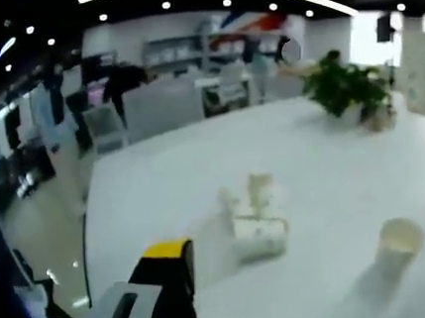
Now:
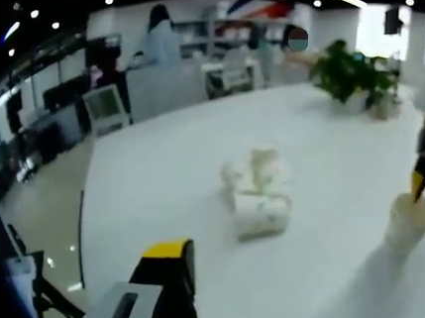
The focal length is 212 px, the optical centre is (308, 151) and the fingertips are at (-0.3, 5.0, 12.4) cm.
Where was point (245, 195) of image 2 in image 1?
[243, 220]
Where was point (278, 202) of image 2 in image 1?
[276, 225]
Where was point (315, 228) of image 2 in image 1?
[313, 248]
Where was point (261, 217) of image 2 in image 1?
[259, 242]
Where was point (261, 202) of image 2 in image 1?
[259, 228]
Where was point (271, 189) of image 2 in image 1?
[269, 213]
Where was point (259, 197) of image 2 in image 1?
[256, 222]
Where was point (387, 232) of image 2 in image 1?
[381, 251]
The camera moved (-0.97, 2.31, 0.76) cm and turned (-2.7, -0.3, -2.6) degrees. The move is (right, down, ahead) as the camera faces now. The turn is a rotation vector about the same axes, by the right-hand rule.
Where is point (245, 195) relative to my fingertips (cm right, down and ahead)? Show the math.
Match in image 1: (243, 220)
Lens distortion: too large to triangulate
Estimated depth: about 33.9 cm
Right of the camera: about -10.7 cm
Down from the camera: about 7.5 cm
From the fingertips = (right, down, depth) - fingertips = (-10.7, 7.5, 33.9) - (-0.3, 5.0, 12.4) = (-10.4, 2.5, 21.5) cm
Between the fingers? no
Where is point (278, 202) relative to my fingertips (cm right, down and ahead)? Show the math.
Match in image 1: (276, 225)
Lens distortion: too large to triangulate
Estimated depth: about 33.9 cm
Right of the camera: about -4.9 cm
Down from the camera: about 8.5 cm
From the fingertips = (right, down, depth) - fingertips = (-4.9, 8.5, 33.9) - (-0.3, 5.0, 12.4) = (-4.6, 3.5, 21.5) cm
Between the fingers? no
